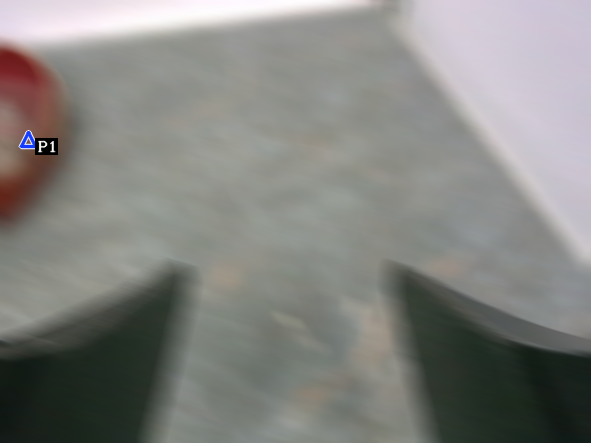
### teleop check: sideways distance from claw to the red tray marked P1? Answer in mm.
left: 221 mm

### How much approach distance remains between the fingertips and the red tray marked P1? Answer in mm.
169 mm

